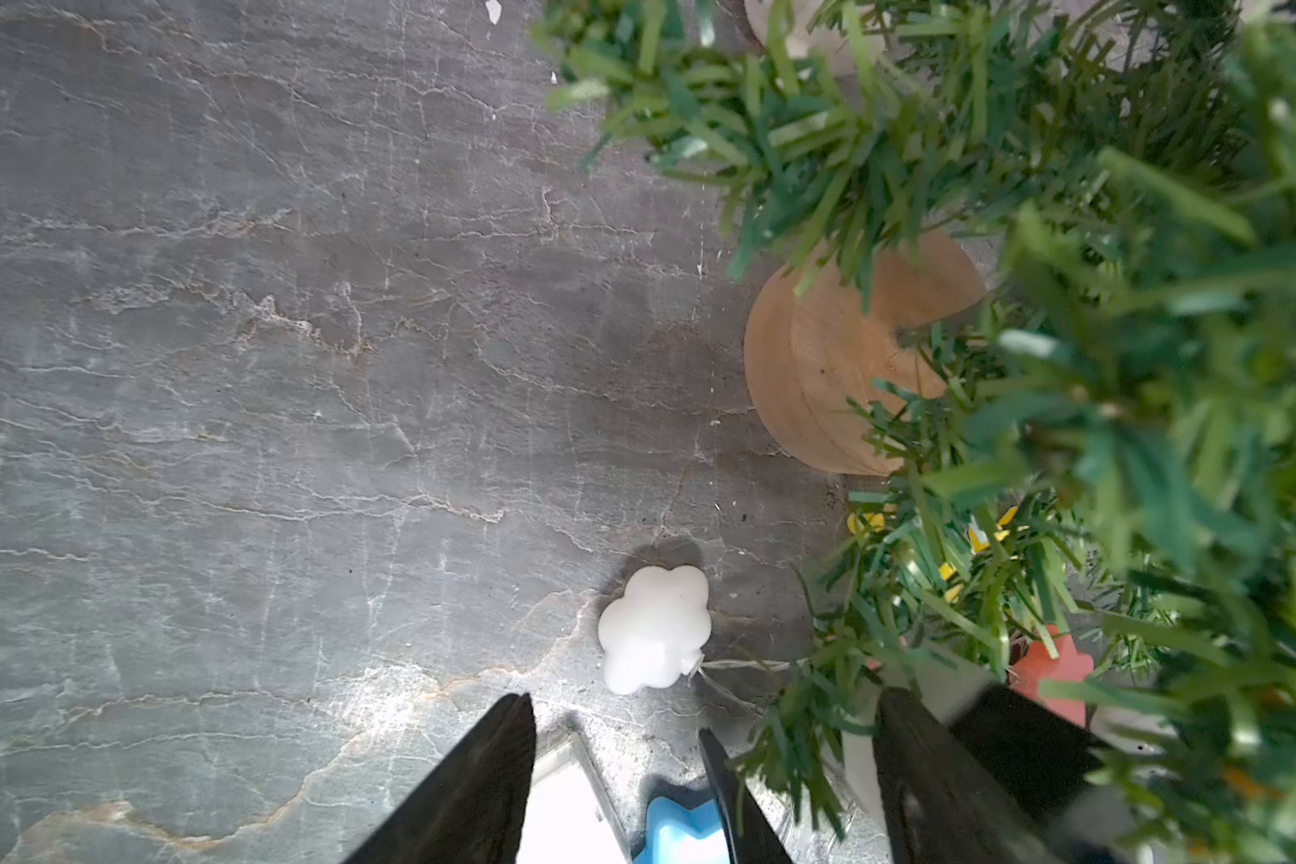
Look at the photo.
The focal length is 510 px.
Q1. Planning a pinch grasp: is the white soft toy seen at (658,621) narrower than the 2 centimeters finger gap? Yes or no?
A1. No

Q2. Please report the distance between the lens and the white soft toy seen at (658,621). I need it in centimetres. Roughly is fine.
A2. 21 centimeters

